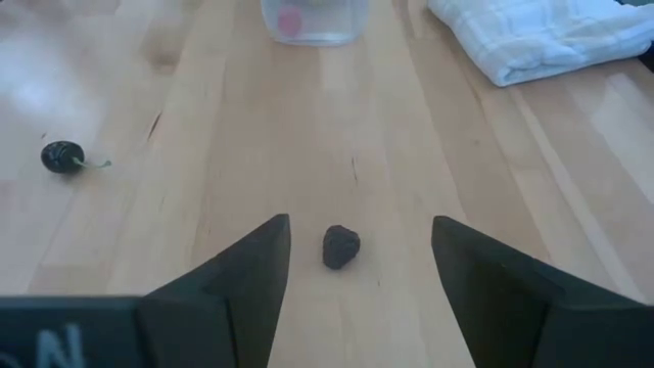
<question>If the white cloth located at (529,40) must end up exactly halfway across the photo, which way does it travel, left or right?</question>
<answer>Left</answer>
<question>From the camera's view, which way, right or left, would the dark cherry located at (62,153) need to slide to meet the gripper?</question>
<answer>Right</answer>
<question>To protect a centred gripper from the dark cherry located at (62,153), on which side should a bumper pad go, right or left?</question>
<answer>Left</answer>
